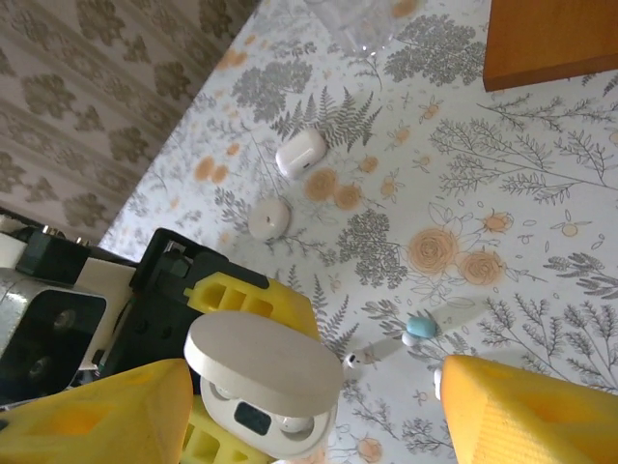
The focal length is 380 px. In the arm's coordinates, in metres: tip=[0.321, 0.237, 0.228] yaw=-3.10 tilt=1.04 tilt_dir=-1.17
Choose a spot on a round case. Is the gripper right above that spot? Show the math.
Round case: pixel (269, 218)
Going straight down, the gripper lands at: (479, 412)
Error right in the picture ≈ -0.166 m
Error up in the picture ≈ 0.194 m
Picture right, in the arm's axes = (cos(yaw), sin(yaw)) = (cos(-3.10), sin(-3.10)) = (-0.999, -0.042)
Picture up, in the arm's axes = (-sin(yaw), cos(yaw)) = (0.042, -0.999)
Move = error right × picture right + error up × picture up = -0.166 × (-0.999, -0.042) + 0.194 × (0.042, -0.999) = (0.174, -0.187) m
Goal = tip + move = (0.321, 0.237) + (0.174, -0.187) = (0.495, 0.050) m
Length of the move = √(0.174² + (-0.187)²) = 0.255 m
Lined up (within 0.02 m)? 0.255 ≥ 0.02, so no
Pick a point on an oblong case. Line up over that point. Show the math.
Oblong case: pixel (300, 152)
Going straight down, the gripper lands at: (479, 412)
Error right in the picture ≈ -0.124 m
Error up in the picture ≈ 0.264 m
Picture right, in the arm's axes = (cos(yaw), sin(yaw)) = (cos(-3.10), sin(-3.10)) = (-0.999, -0.042)
Picture up, in the arm's axes = (-sin(yaw), cos(yaw)) = (0.042, -0.999)
Move = error right × picture right + error up × picture up = -0.124 × (-0.999, -0.042) + 0.264 × (0.042, -0.999) = (0.135, -0.259) m
Goal = tip + move = (0.321, 0.237) + (0.135, -0.259) = (0.456, -0.022) m
Length of the move = √(0.135² + (-0.259)²) = 0.292 m
Lined up already (within 0.02 m)? 0.292 ≥ 0.02, so no
